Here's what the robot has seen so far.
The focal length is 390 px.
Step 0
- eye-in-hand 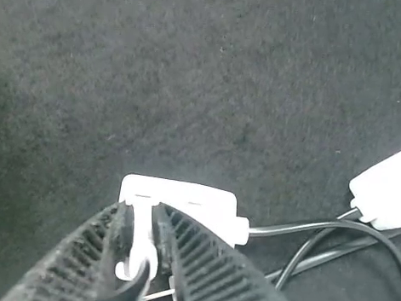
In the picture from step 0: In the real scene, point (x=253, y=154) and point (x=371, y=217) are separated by 2 in, point to point.
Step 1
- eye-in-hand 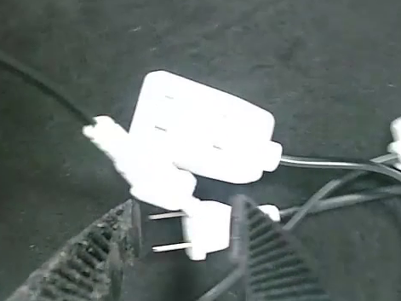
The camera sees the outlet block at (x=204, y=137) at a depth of 6 in.
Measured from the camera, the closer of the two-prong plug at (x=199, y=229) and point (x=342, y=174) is the two-prong plug at (x=199, y=229).
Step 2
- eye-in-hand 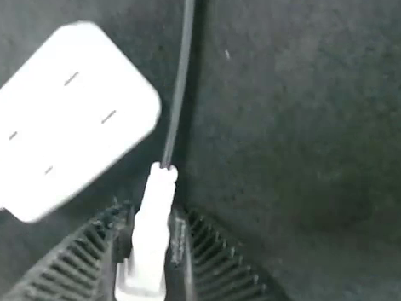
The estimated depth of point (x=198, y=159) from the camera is 4 in.
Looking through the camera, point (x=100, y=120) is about 4 in away.
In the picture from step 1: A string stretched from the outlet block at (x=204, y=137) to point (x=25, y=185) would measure 3 in.
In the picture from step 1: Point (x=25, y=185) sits 6 in from the camera.
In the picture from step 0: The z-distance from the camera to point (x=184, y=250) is 4 in.
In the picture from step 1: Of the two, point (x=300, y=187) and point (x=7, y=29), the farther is point (x=300, y=187).
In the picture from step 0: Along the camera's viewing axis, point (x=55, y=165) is 7 in out.
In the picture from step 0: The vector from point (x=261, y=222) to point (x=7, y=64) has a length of 5 in.
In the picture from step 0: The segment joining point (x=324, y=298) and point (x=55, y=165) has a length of 5 in.
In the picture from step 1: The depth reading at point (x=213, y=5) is 6 in.
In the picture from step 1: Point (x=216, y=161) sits 6 in from the camera.
